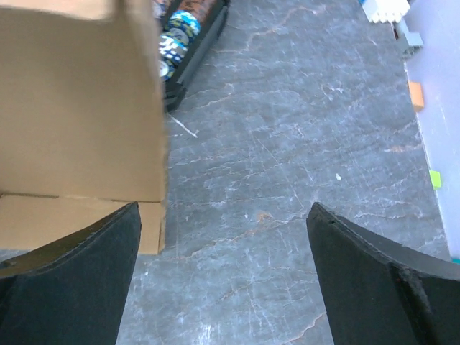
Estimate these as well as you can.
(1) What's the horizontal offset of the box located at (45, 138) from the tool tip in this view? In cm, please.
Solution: 13.0 left
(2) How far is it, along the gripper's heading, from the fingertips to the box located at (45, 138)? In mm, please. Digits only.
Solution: 80
